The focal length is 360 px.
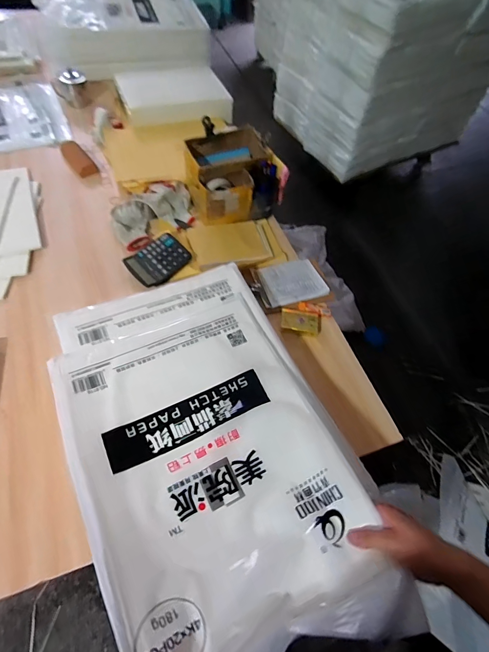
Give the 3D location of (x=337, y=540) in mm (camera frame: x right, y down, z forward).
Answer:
(134, 309, 512)

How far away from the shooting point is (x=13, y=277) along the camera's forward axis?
0.87 meters

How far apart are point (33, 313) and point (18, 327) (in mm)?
46

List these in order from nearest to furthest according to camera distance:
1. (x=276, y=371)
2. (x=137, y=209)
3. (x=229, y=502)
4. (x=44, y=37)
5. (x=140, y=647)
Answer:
(x=140, y=647)
(x=229, y=502)
(x=276, y=371)
(x=137, y=209)
(x=44, y=37)

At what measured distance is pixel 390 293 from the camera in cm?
221.4

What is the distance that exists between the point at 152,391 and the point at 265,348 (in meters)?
0.23

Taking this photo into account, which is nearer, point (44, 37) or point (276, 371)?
point (276, 371)

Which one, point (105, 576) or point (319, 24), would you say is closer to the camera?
point (105, 576)

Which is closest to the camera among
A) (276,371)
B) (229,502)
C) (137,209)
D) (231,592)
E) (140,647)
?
(140,647)

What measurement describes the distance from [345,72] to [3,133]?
1.63 meters

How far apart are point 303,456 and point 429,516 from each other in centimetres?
108.5

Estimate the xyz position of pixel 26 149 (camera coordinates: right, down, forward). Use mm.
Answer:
(-703, -569, 1150)

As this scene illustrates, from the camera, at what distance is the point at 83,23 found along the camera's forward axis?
4.322 feet

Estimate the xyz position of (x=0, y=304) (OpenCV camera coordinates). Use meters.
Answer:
(-0.568, -0.049, 0.830)

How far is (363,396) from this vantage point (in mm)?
765

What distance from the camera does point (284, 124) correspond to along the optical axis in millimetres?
2365

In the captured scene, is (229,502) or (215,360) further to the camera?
(215,360)

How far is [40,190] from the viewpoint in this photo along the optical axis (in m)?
1.04

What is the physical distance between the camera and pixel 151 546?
19.61 inches

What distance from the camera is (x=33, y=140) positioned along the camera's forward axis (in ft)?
3.86

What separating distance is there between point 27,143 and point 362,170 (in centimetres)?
178.3

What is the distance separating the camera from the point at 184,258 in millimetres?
904

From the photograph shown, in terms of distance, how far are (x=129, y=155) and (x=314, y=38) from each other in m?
1.43
